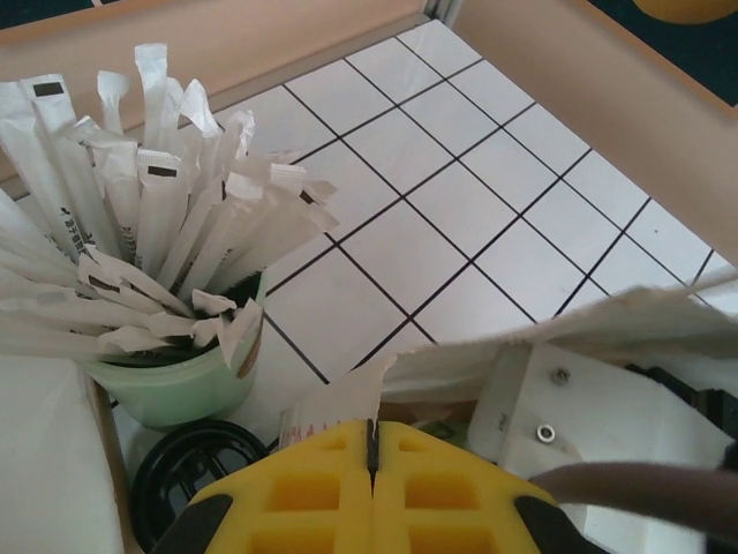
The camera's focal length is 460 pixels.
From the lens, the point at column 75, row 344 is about 17.9 cm away.
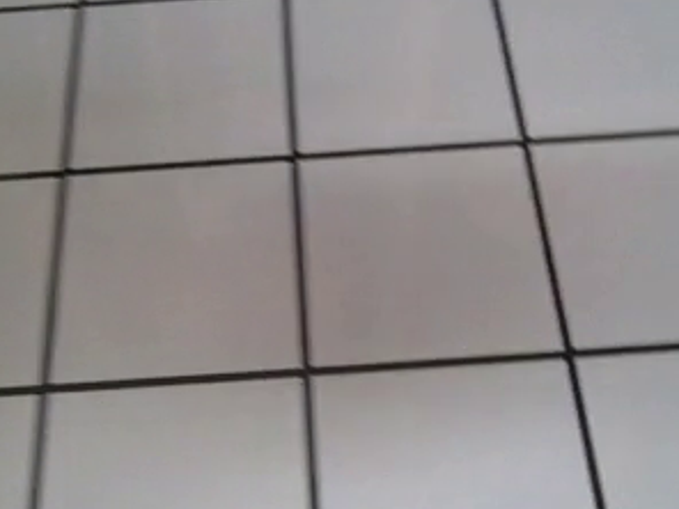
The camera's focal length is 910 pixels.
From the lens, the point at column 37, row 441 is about 32.9 cm away.
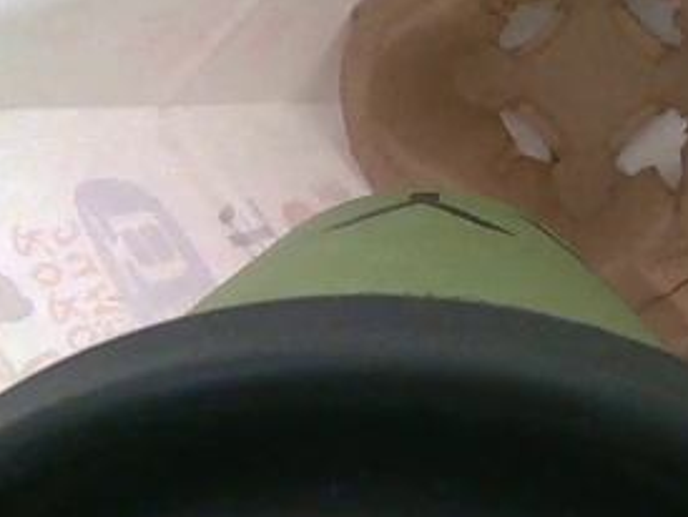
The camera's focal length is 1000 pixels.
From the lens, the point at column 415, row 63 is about 29.5 cm away.
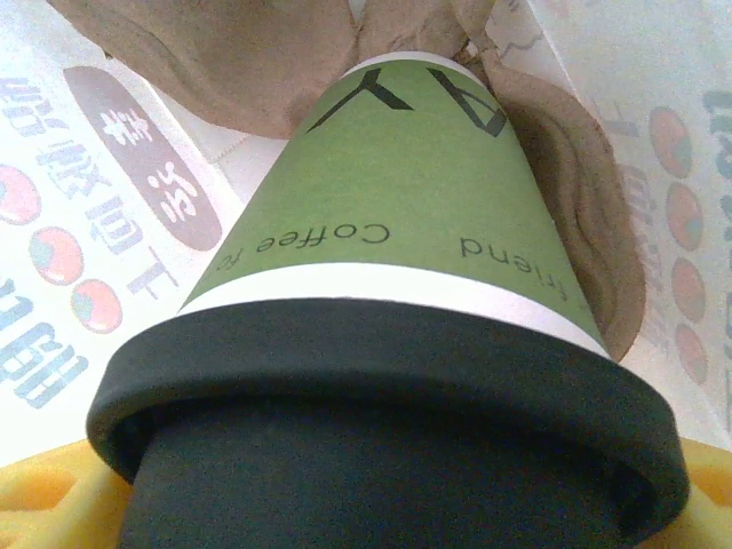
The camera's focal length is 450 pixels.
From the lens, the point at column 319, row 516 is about 4.4 cm away.
